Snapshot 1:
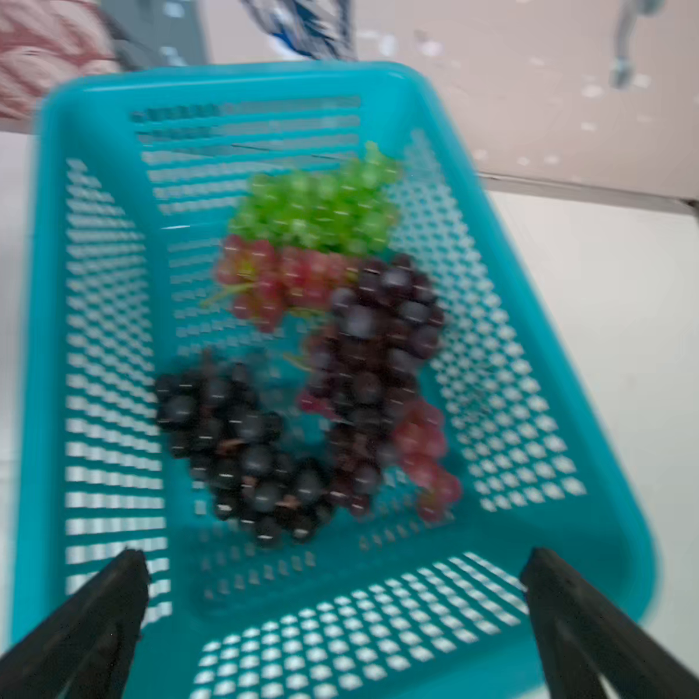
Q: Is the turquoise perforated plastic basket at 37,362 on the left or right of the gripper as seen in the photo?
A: left
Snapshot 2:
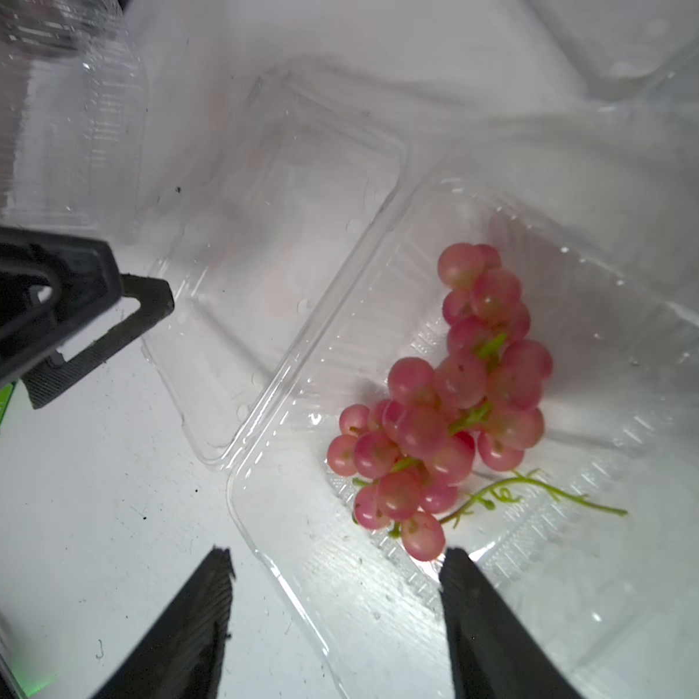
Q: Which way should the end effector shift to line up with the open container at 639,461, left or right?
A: right
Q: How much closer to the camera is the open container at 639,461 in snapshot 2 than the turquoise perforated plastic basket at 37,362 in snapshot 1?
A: 0.026m
